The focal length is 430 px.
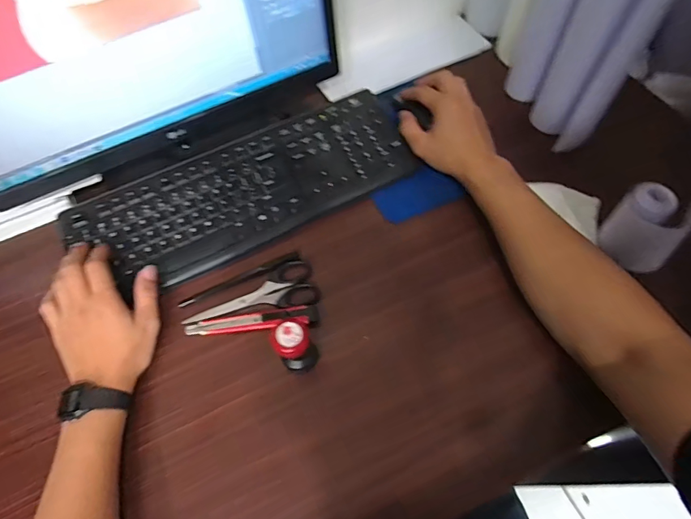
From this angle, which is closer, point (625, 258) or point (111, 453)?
point (111, 453)

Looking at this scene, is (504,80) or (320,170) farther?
(504,80)

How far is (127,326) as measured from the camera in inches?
16.84

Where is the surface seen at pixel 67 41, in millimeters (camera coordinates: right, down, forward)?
(-255, -199, 375)

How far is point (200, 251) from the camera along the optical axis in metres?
0.502

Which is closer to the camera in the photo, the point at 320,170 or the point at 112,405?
the point at 112,405

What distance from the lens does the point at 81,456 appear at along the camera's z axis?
0.366 meters

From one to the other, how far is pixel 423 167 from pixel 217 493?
430 mm

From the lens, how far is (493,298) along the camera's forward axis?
0.487 meters

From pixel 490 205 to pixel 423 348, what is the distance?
17.4cm

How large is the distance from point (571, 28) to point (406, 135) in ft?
0.682

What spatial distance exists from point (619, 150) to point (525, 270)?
1.258ft

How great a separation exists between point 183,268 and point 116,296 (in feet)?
0.266

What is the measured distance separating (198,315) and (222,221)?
117mm

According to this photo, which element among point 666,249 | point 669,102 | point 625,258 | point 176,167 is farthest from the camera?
point 669,102

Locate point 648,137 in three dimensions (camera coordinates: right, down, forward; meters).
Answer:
(0.433, -0.174, 0.634)

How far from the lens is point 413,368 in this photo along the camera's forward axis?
454mm

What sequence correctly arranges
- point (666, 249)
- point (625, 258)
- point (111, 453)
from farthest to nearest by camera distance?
point (625, 258) → point (666, 249) → point (111, 453)

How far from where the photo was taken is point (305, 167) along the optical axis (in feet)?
1.776

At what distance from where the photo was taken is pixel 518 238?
45.5cm

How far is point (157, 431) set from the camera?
0.418m

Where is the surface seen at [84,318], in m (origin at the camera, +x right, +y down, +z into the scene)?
(-0.267, 0.060, 0.420)

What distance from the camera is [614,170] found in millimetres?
706
